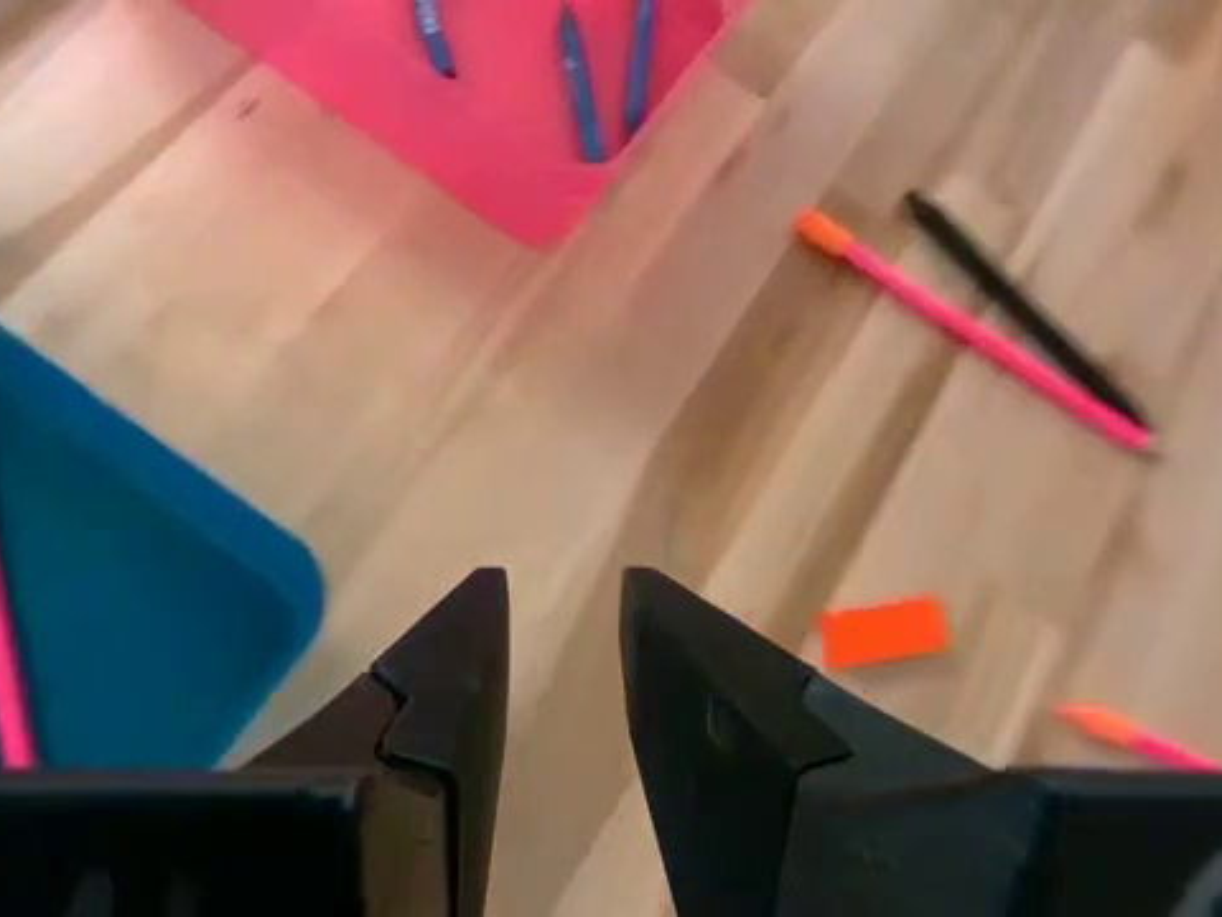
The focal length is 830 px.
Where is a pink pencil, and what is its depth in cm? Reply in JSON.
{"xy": [821, 230], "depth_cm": 35.3}
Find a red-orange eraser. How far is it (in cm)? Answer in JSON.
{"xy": [889, 632], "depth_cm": 31.4}
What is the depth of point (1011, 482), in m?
0.34
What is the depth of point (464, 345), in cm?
32.0
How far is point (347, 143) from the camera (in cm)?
33.5
